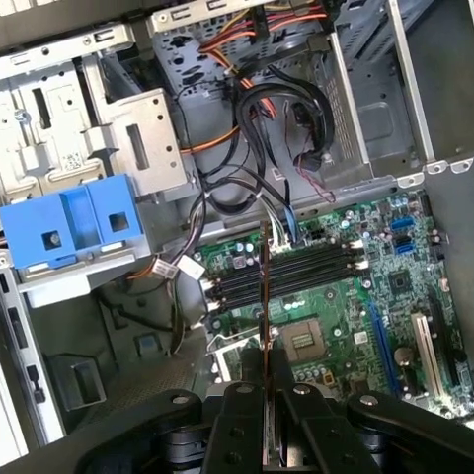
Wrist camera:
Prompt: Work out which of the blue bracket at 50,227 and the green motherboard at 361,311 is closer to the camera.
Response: the blue bracket

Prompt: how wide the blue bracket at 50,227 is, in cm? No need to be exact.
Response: approx. 4 cm

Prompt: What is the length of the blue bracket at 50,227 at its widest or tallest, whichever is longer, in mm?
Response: approx. 82 mm

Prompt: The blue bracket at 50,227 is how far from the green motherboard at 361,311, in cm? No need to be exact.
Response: approx. 29 cm

